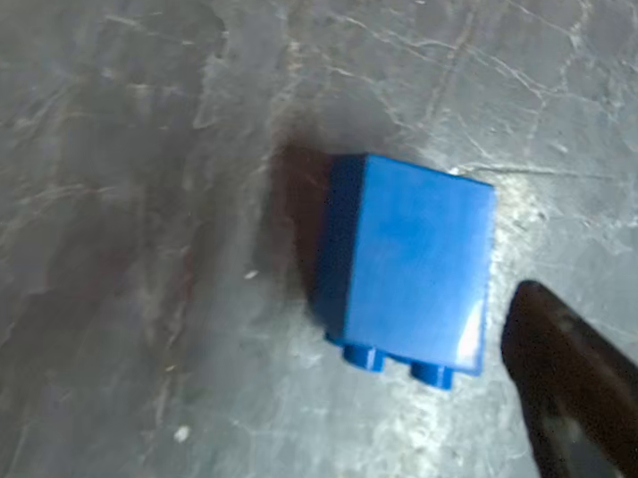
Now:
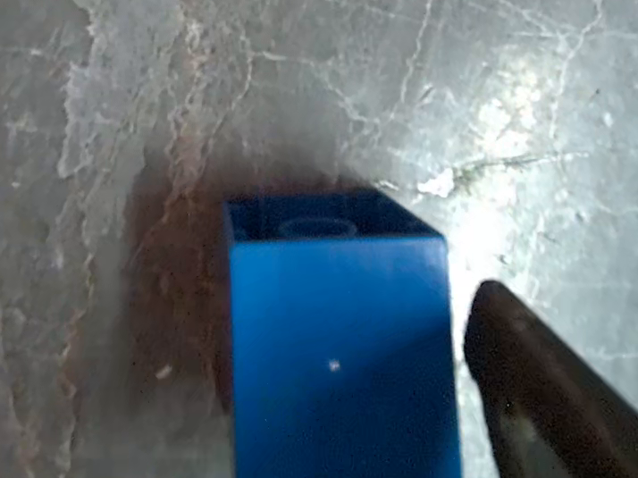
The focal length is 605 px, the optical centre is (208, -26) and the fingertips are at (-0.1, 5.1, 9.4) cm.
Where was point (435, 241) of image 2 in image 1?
[488, 189]
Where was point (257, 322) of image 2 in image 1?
[376, 220]
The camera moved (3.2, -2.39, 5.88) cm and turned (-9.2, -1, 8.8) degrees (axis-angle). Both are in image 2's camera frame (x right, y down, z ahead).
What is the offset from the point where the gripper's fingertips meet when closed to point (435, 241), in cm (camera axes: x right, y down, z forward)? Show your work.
Match in image 1: (488, 189)
Lens distortion: small
Corrected for the turn = (488, 189) rotated by (9.2, 1, -8.8) degrees = (512, 42)
Parallax in y = 42 − 241 = -199 px
Pixels from centre = 42 − (-26) = 68 px
Depth = (focal length × move down − pixels from centre × move ahead) / parallax = (605 × (-2.39) − 68 × 5.88) / (-199) = (-1445.95 − 399.84) / (-199) = -1845.79 / (-199) = 9.3 cm
Right of the camera ≈ 3.5 cm
Down from the camera ≈ 3.8 cm
Offset = (right, down, depth) − fingertips = (3.5, 3.8, 9.3) − (-0.1, 5.1, 9.4) = (3.6, -1.3, -0.1) cm
Between the fingers? maybe
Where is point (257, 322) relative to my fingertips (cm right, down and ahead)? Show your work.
Match in image 1: (376, 220)
Lens distortion: small
Corrected for the turn = (376, 220) rotated by (9.2, 1, -8.8) degrees = (406, 87)
Parallax in y = 87 − 322 = -235 px
Pixels from centre = 87 − (-26) = 113 px
Depth = (focal length × move down − pixels from centre × move ahead) / parallax = (605 × (-2.39) − 113 × 5.88) / (-235) = (-1445.95 − 664.44) / (-235) = -2110.39 / (-235) = 9.0 cm
Right of the camera ≈ 0.7 cm
Down from the camera ≈ 4.8 cm
Offset = (right, down, depth) − fingertips = (0.7, 4.8, 9.0) − (-0.1, 5.1, 9.4) = (0.8, -0.3, -0.4) cm
Between the fingers? yes
